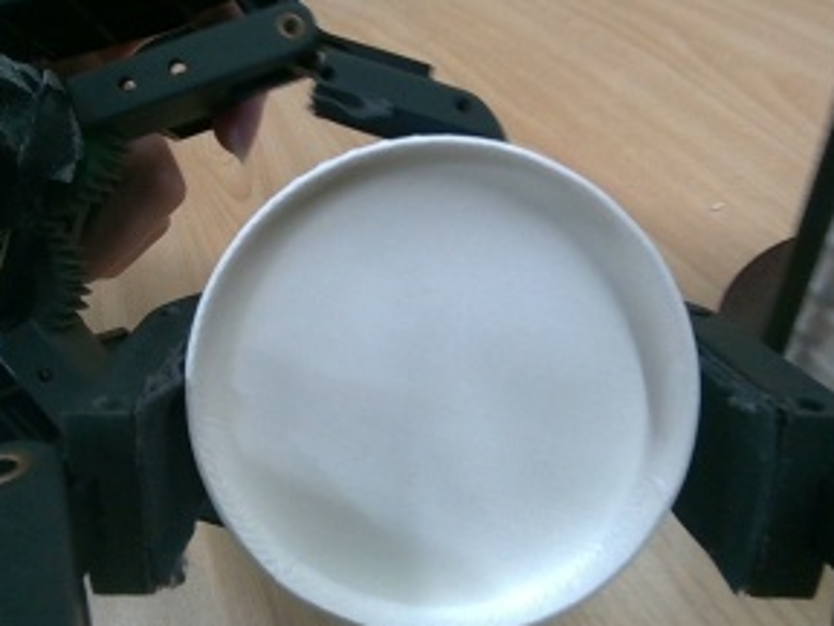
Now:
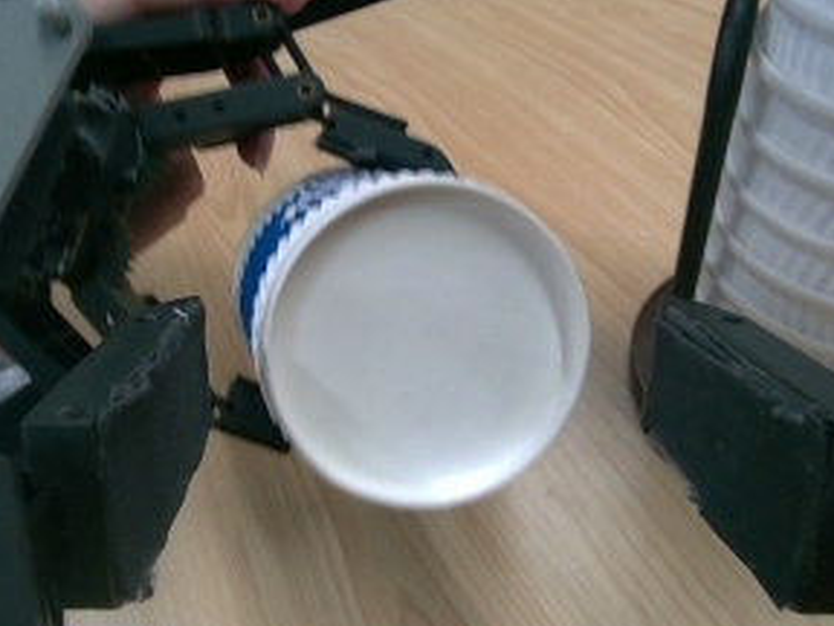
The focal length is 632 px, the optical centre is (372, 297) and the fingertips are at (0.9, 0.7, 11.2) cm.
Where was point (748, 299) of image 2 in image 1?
out of view
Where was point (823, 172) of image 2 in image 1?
out of view
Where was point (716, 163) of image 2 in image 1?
out of view
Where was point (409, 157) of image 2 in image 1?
[438, 113]
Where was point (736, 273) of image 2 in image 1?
out of view
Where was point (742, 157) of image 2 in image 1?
out of view
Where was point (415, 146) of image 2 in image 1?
[445, 95]
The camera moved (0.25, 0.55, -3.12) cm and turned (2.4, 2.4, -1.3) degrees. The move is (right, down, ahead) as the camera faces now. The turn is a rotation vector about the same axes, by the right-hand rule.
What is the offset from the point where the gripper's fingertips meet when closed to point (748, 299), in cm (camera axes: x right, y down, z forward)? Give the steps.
Match in image 1: out of view, so can't triangulate
Depth ≈ 16.0 cm
Right of the camera = (x - centre x) · depth / focal length = (748 - 372) · 16.0 / 632 = 9.5 cm
Down from the camera = (y - centre y) · depth / focal length = (299 - 297) · 16.0 / 632 = 0.1 cm
From the fingertips = (right, down, depth) - fingertips = (9.5, 0.1, 16.0) - (0.9, 0.7, 11.2) = (8.6, -0.6, 4.8) cm
Between the fingers? no
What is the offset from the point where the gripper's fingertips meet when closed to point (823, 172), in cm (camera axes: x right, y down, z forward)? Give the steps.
Match in image 1: out of view, so can't triangulate
Depth ≈ 12.5 cm
Right of the camera = (x - centre x) · depth / focal length = (823 - 372) · 12.5 / 632 = 8.9 cm
Down from the camera = (y - centre y) · depth / focal length = (172 - 297) · 12.5 / 632 = -2.5 cm
From the fingertips = (right, down, depth) - fingertips = (8.9, -2.5, 12.5) - (0.9, 0.7, 11.2) = (8.0, -3.2, 1.3) cm
Between the fingers? no
